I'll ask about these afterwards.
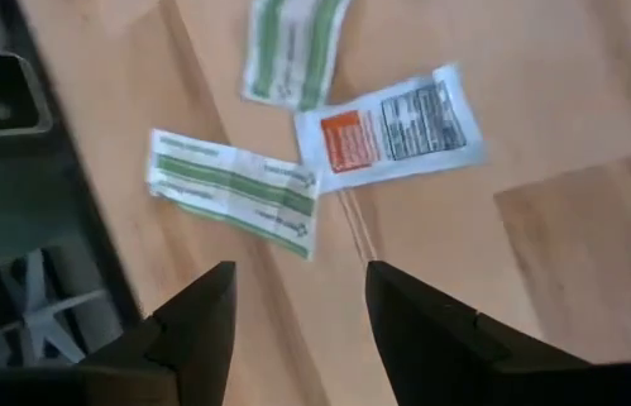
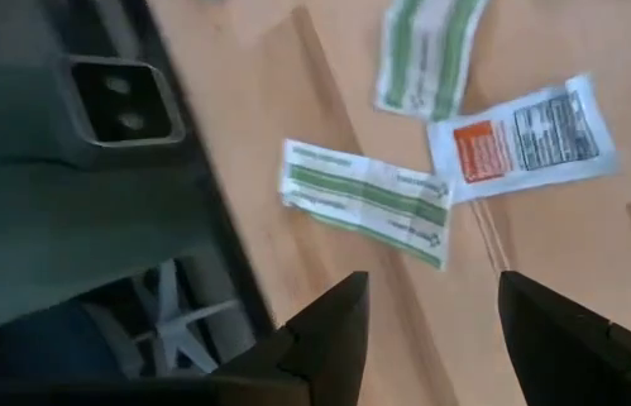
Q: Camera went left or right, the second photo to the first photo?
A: right
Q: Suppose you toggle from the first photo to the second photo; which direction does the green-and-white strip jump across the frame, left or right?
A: right
